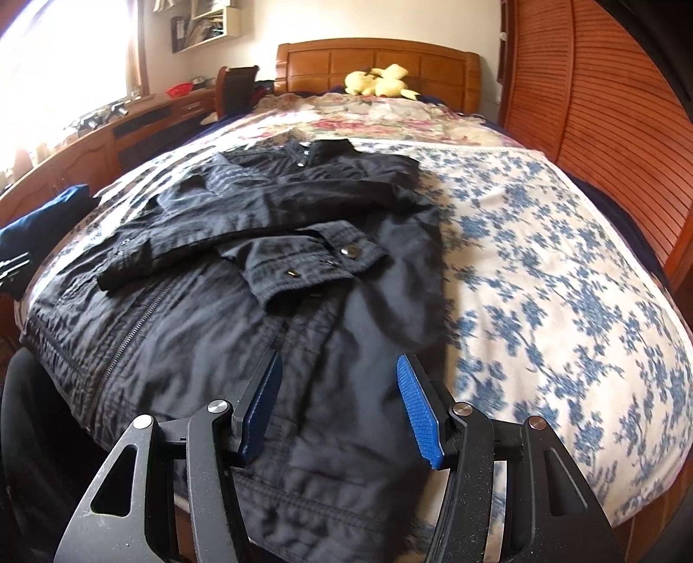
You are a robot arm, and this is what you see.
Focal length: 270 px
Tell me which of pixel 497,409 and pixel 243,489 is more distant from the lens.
pixel 497,409
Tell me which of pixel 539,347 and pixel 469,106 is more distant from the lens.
pixel 469,106
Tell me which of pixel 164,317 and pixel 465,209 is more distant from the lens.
pixel 465,209
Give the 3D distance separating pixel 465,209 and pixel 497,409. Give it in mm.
327 mm
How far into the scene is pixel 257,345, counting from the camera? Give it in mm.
176 mm
